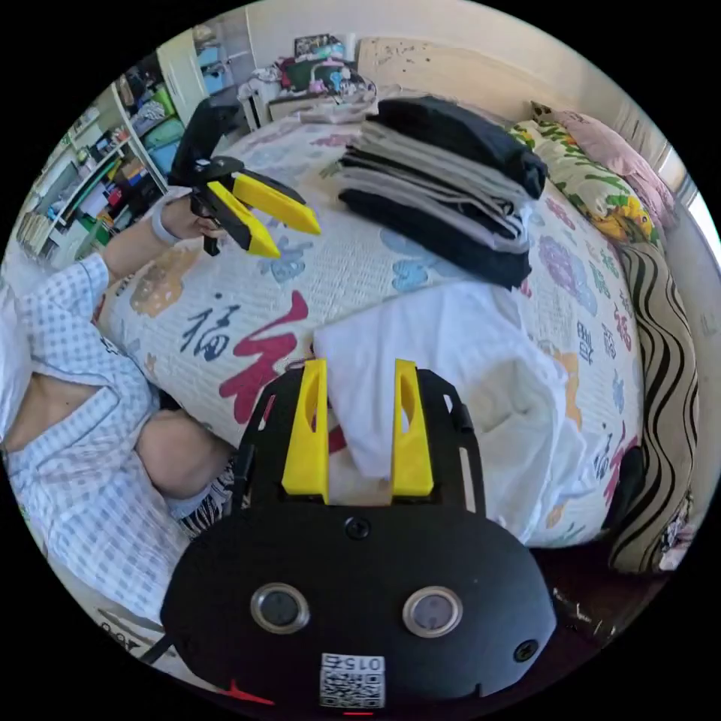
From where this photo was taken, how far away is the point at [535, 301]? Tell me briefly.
10.2 in or so.
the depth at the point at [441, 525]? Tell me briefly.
Maybe 1.7 in.
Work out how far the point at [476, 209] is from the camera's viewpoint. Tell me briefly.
Looks like 8.6 in.
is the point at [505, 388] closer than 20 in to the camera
yes
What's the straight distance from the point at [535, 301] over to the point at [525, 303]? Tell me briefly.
Close to 1.1 in.
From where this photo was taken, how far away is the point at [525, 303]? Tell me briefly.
About 10.1 in.
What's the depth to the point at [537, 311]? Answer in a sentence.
It's roughly 10.0 in from the lens.
